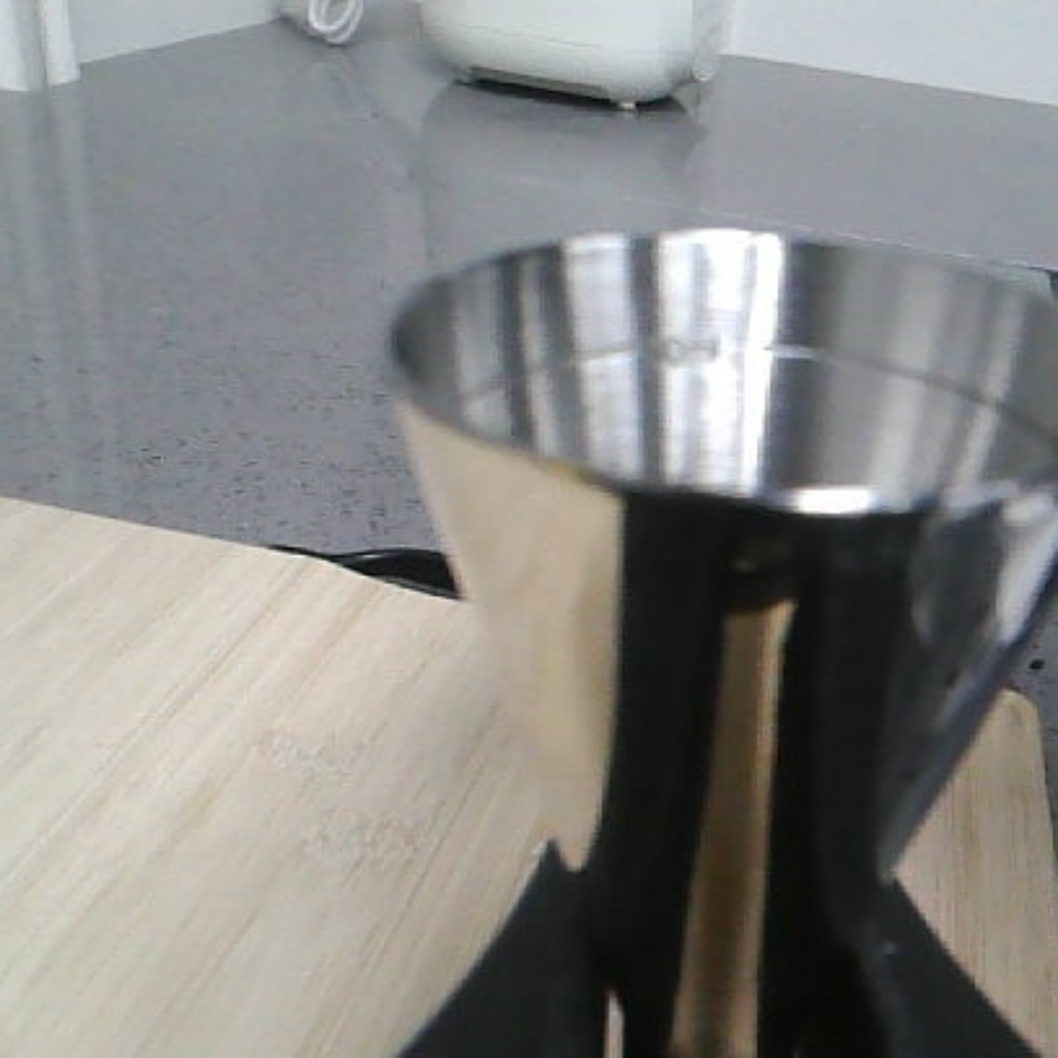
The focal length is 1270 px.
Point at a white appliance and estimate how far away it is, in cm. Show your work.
Position in the image: (626, 53)
Endpoints: (442, 53), (717, 53)
Size in pixels = 717 − 442 = 275 px
Actual size ≈ 20.4 cm
Depth = focal length × actual size ÷ size in pixels = 1270 × 20.4 ÷ 275 = 94.2 cm
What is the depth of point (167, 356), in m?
0.461
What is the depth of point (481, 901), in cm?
22.6
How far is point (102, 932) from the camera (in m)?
0.211
